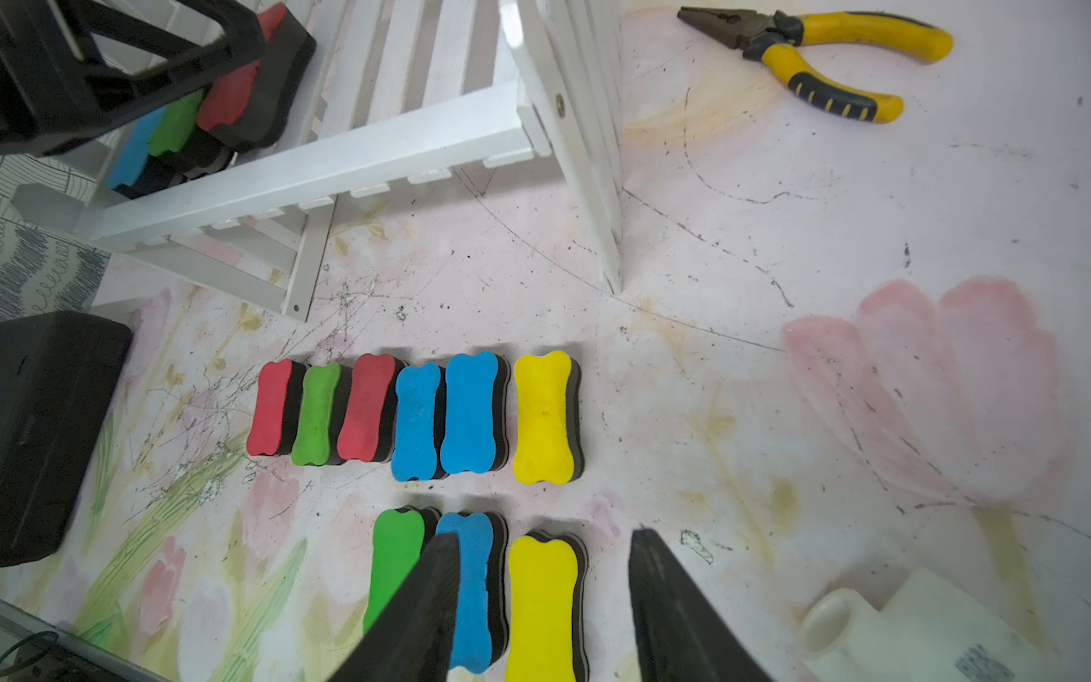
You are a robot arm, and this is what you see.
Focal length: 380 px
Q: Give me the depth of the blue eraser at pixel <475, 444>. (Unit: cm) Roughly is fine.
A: 23
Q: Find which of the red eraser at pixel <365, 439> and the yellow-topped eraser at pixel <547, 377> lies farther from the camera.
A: red eraser
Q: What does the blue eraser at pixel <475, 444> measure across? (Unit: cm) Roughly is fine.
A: 4
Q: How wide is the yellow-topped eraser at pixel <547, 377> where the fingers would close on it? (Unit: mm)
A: 35
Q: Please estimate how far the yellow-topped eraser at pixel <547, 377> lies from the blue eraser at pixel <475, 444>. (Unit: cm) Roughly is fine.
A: 6
